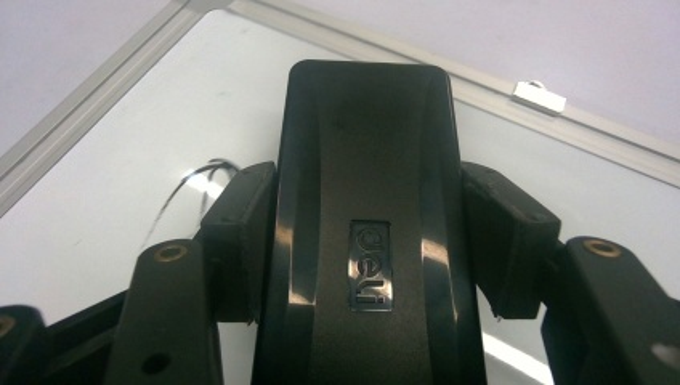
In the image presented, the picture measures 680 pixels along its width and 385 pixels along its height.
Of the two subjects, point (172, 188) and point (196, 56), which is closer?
point (172, 188)

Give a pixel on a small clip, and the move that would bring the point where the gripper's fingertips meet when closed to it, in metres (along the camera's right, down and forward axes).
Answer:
(539, 95), offset (0.071, -0.045, 0.027)

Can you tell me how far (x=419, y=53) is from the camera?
0.491 ft

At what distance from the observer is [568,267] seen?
0.206 feet

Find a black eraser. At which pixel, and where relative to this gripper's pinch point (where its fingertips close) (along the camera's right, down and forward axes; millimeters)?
[364,217], offset (-3, -1, -33)

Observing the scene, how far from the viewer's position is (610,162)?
0.432 ft

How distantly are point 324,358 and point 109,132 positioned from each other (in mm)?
123

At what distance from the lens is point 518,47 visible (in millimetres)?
163

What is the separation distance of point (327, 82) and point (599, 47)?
14.8 cm

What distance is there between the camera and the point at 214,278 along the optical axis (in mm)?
67

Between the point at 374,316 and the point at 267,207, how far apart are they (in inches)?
1.32

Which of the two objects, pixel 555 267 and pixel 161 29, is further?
pixel 161 29

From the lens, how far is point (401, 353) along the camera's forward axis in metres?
0.07

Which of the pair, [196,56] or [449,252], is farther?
[196,56]

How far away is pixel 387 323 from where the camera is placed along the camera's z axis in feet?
0.23

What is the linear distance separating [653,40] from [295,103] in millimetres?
183

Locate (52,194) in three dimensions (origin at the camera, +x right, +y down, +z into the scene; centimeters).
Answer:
(-10.4, 0.1, 12.5)

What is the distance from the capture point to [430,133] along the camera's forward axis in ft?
0.29

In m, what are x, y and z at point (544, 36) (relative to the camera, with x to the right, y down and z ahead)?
(0.098, -0.075, 0.166)
